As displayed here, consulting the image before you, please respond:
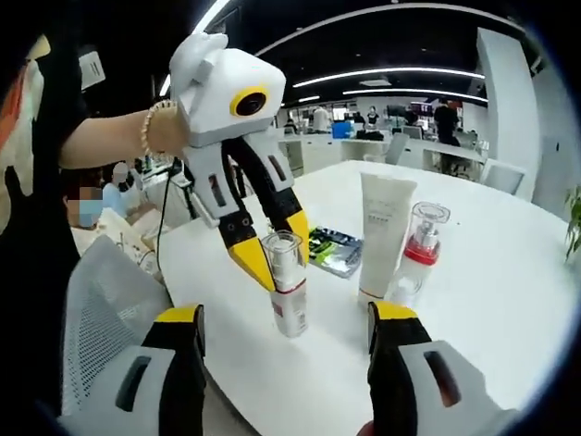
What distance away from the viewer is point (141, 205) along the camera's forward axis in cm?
146.6

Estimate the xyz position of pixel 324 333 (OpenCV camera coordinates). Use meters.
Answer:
(0.046, 0.155, 0.227)

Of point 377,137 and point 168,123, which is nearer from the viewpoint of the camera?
point 168,123

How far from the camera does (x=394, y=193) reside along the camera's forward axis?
0.174 m

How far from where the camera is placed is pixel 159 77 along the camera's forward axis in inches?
90.09

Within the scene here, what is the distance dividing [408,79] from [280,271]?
594.8 cm

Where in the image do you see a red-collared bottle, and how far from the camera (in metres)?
(421, 243), 0.155 metres

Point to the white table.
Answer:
(492, 275)

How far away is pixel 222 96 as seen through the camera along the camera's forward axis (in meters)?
0.098

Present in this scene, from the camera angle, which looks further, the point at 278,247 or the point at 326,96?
the point at 326,96

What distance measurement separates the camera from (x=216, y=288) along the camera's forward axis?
1.077 feet

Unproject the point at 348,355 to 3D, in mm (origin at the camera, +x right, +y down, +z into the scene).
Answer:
(73, 169, 191)

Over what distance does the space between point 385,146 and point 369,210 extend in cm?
256.9

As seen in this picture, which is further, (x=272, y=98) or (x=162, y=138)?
(x=162, y=138)

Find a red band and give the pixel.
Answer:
(288, 292)

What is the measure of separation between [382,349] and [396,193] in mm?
152

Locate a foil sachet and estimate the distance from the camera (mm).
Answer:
(333, 251), 384 mm

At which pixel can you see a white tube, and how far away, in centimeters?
[381,232], 19.7 centimeters

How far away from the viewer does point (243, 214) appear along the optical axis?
14.4cm

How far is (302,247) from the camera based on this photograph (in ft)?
0.523

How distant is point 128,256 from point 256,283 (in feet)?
0.860

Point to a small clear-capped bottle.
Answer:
(401, 288)

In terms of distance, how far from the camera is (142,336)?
0.176 metres
